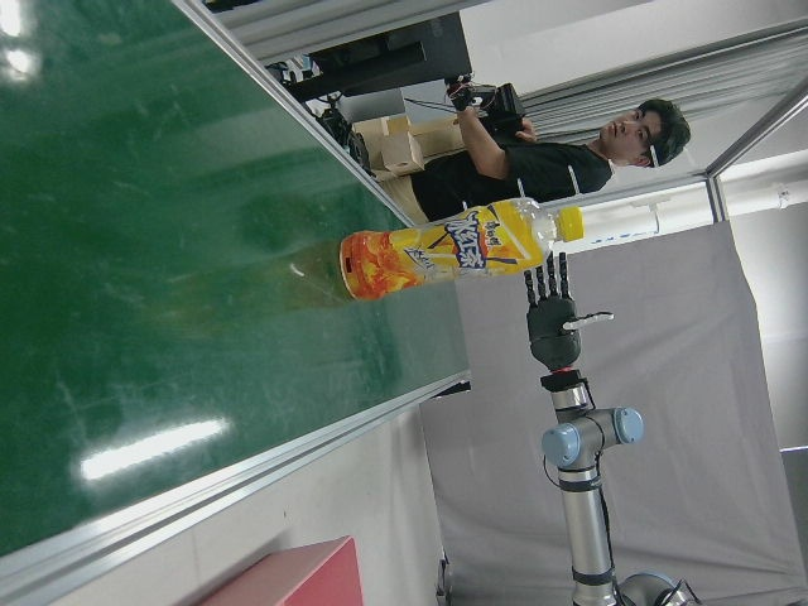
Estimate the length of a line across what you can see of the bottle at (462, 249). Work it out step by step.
Physical size ≈ 5.9 cm
Opposite edges: (456, 214), (468, 275)
Size in the image = √((468 - 456)² + (275 - 214)²) = 62 px
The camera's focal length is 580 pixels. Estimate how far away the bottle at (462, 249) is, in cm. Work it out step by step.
Depth = focal length × physical size / size in the image = 580 × 5.9 / 62 = 55.2 cm
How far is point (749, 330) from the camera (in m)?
1.515
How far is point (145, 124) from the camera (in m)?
0.263
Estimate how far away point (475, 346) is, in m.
1.637
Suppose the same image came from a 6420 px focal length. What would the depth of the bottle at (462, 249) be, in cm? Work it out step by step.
Depth = focal length × physical size / size in the image = 6420 × 5.9 / 62 = 610.9 cm
